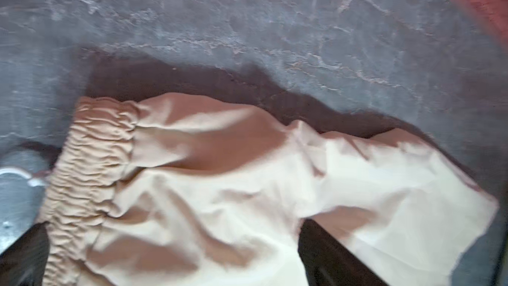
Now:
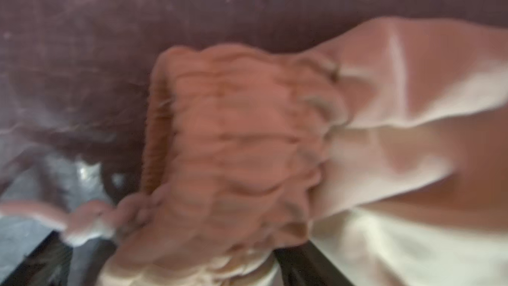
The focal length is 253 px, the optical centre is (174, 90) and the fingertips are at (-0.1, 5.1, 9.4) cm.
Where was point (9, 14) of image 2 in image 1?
[17, 83]
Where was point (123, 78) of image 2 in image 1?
[66, 113]
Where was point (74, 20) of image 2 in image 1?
[46, 87]
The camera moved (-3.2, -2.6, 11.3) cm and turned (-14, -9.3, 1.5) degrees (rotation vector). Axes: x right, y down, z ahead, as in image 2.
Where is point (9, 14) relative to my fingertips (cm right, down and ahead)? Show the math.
Same point in image 1: (17, 83)
Lens distortion: small
Without the rotation = (17, 83) rotated by (14, 9.3, -1.5) degrees = (64, 26)
Disparity in x = 64 - 9 = 55 px
Pixels from centre = 64 - 174 = -110 px
Depth = (focal length · move right - pixels from centre · move ahead) / disparity = (253 · (-3.2) - (-110) · 11.3) / 55 = (-809.6 - (-1243)) / 55 = 433.4 / 55 = 7.9 cm
Right of the camera ≈ -5.2 cm
Down from the camera ≈ -2.2 cm
Offset = (right, down, depth) - fingertips = (-5.2, -2.2, 7.9) - (-0.1, 5.1, 9.4) = (-5.1, -7.3, -1.5) cm
Would the fingertips close on that exact spot? no
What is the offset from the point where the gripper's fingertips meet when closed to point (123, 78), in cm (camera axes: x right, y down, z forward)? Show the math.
Same point in image 1: (66, 113)
Lens distortion: small, but non-square pixels can throw off triangulation
Estimated depth ≈ 8.6 cm
Right of the camera = (x - centre x) · depth / focal length = (123 - 174) · 8.6 / 253 = -1.7 cm
Down from the camera = (y - centre y) · depth / focal length = (78 - 90) · 8.6 / 253 = -0.4 cm
Offset = (right, down, depth) - fingertips = (-1.7, -0.4, 8.6) - (-0.1, 5.1, 9.4) = (-1.6, -5.5, -0.8) cm
Would the fingertips close on that exact spot? no
